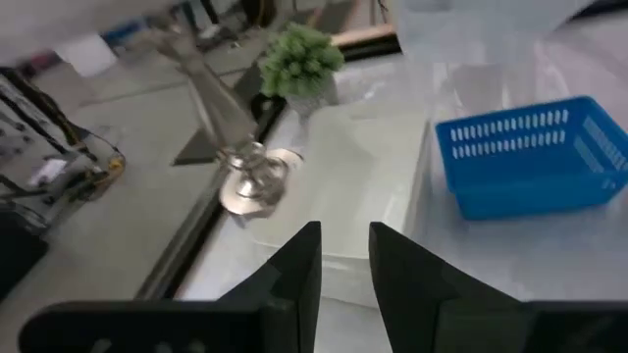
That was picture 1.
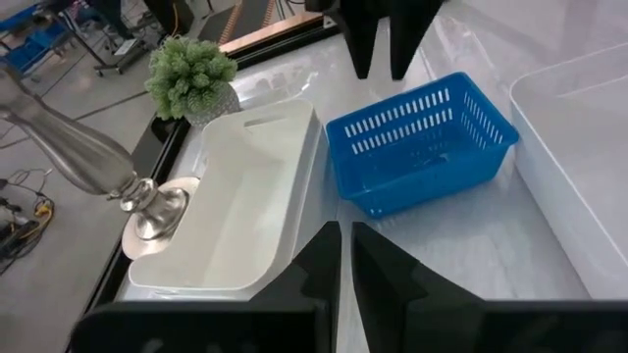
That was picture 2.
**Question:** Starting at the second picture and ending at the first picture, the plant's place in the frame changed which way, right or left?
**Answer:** Right.

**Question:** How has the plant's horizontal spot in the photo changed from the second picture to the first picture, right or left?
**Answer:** Right.

